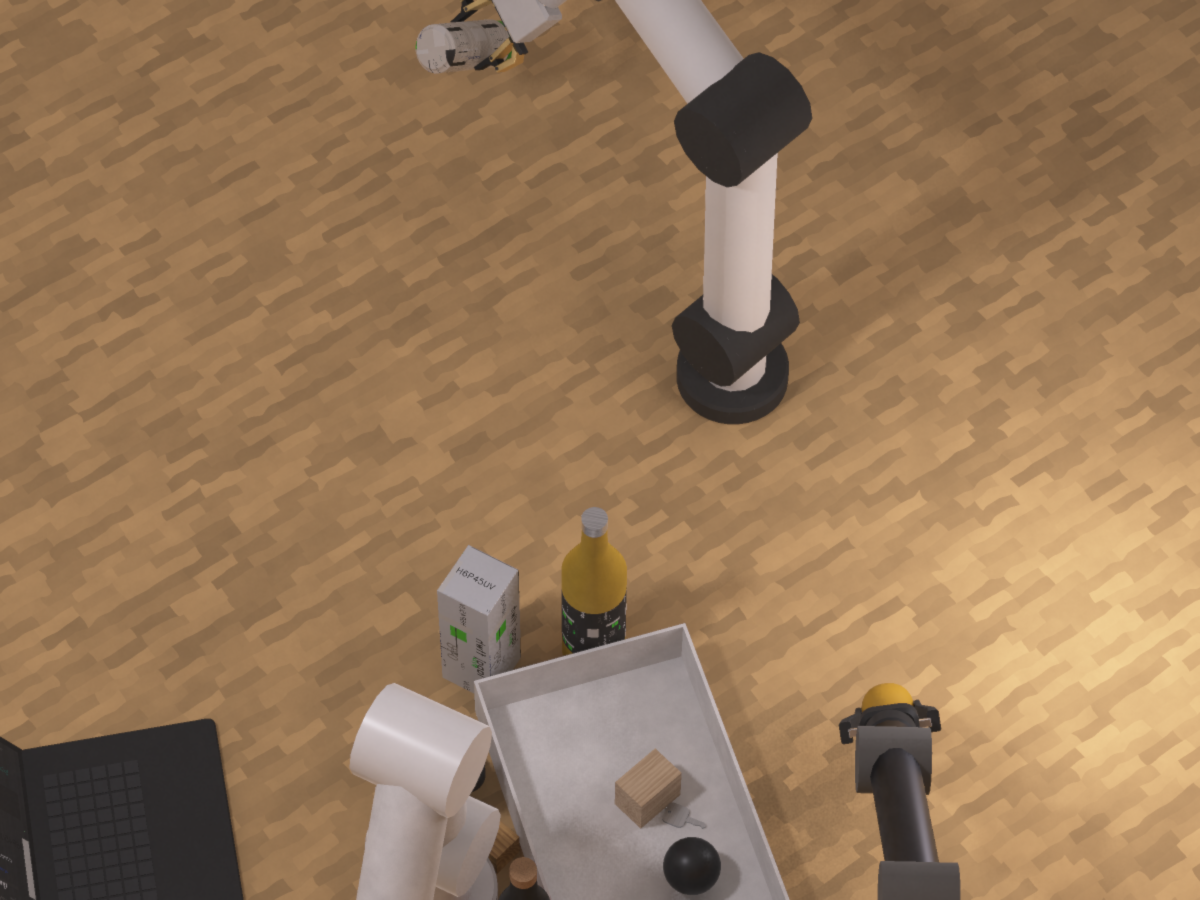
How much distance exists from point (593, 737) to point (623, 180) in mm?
817

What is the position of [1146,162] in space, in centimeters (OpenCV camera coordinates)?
(71.2, -37.5, 481.9)

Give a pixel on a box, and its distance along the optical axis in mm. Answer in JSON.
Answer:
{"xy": [479, 619], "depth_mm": 4231}

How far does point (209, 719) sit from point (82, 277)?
0.673m

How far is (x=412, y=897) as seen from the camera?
12.818 ft

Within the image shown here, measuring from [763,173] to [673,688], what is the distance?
0.632 metres

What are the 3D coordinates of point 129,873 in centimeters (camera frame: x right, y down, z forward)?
(-54.1, 48.7, 425.2)

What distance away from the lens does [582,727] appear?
4.368 meters

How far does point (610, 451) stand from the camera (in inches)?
180.20

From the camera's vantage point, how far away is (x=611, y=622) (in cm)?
431.0

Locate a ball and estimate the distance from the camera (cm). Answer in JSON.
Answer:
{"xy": [692, 866], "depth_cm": 420.2}

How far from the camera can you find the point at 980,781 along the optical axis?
4.336 metres

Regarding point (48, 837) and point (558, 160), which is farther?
point (558, 160)

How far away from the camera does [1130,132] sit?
484.5 cm

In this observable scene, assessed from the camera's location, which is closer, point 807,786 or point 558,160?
point 807,786

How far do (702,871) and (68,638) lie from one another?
827mm

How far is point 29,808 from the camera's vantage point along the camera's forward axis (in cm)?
429.7

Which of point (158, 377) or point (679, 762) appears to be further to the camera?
point (158, 377)

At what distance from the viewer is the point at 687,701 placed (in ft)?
14.393
